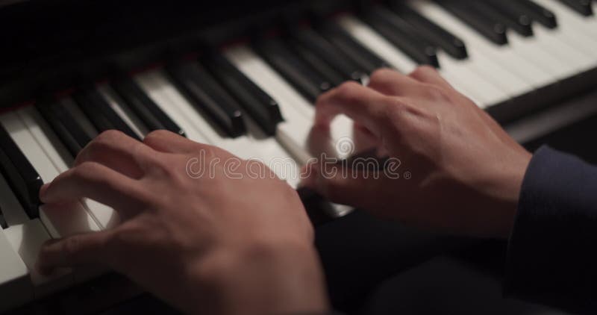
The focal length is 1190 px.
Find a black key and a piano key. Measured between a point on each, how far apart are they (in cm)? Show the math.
Black key: at (245, 92), depth ≈ 82.5 cm
Piano key: at (213, 137), depth ≈ 78.8 cm
Difference in the image plane ≈ 3.8 cm
Depth difference = 82.5 - 78.8 = 3.7 cm
Straight-line distance = √(difference in the image plane² + depth difference²) = √(3.8² + 3.7²) = 5.3 cm
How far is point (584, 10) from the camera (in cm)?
93.8
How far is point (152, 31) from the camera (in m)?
0.835
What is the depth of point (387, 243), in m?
0.865
